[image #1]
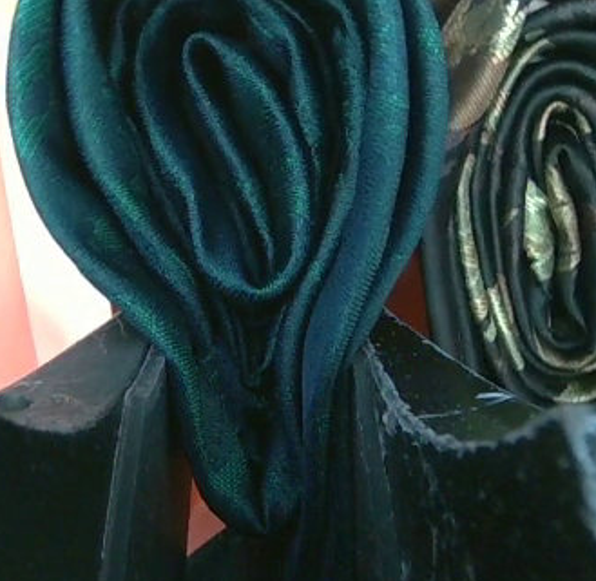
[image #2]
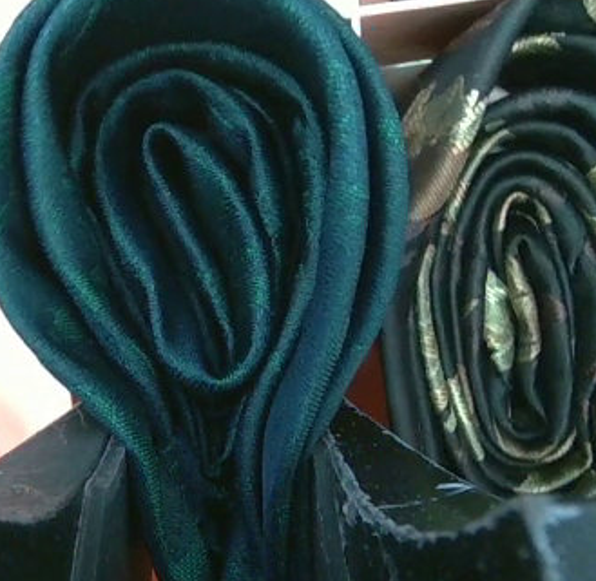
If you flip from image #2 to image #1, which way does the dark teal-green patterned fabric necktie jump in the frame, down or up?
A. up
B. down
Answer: A. up
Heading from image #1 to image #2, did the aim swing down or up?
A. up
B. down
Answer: A. up
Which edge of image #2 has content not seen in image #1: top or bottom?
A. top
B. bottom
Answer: A. top
